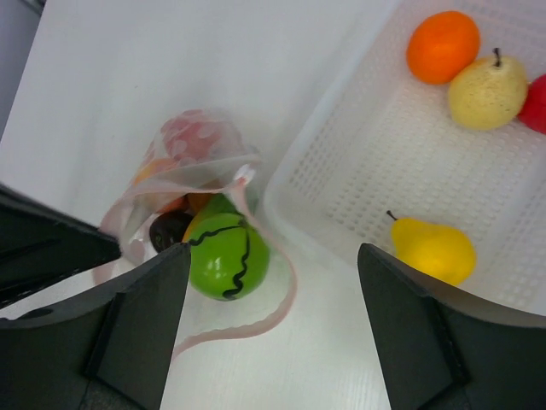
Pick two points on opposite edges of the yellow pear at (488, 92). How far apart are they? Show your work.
Actual span ≈ 7.1 cm
Opposite edges: (469, 65), (508, 121)
Span in the image = √((508 − 469)² + (121 − 65)²) = 68 px
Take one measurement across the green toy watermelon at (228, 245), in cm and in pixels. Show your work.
Actual span ≈ 7.7 cm
Opposite edges: (226, 214), (232, 299)
Span in the image = √((232 − 226)² + (299 − 214)²) = 85 px
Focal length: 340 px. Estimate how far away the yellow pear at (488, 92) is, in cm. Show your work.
Distance from the camera = focal length × actual span ÷ span in the image = 340 × 7.1 ÷ 68 = 35.5 cm
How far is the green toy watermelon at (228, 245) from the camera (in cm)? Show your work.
Distance from the camera = focal length × actual span ÷ span in the image = 340 × 7.7 ÷ 85 = 30.8 cm
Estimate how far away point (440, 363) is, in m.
0.076
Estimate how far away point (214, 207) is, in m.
0.361
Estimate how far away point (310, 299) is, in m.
0.415
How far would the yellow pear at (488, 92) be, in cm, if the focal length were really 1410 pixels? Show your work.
Distance from the camera = focal length × actual span ÷ span in the image = 1410 × 7.1 ÷ 68 = 147.2 cm
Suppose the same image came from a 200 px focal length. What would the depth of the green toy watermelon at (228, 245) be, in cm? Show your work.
Distance from the camera = focal length × actual span ÷ span in the image = 200 × 7.7 ÷ 85 = 18.1 cm
